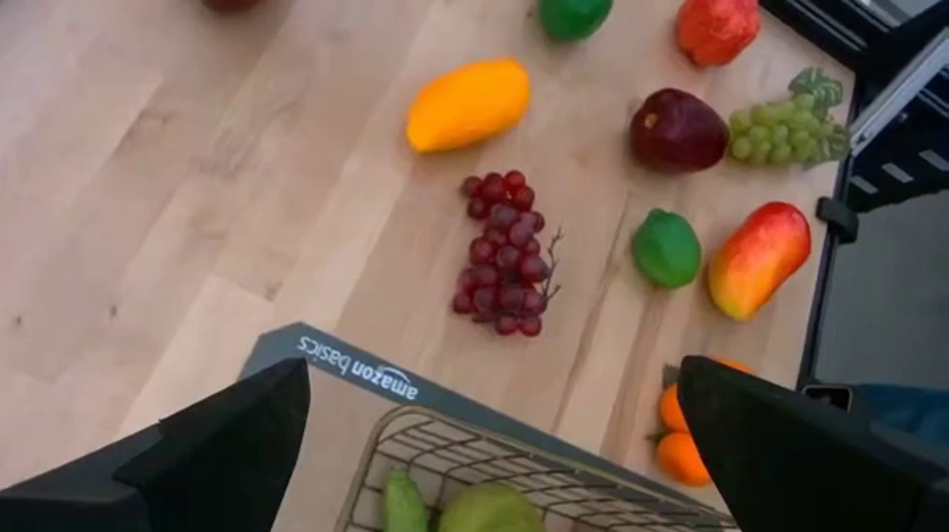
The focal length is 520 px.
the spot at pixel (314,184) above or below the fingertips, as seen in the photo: Above.
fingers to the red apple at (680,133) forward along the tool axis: 35.6 centimeters.
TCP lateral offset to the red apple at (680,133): 18.7 centimeters to the right.
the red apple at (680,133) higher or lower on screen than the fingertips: Higher.
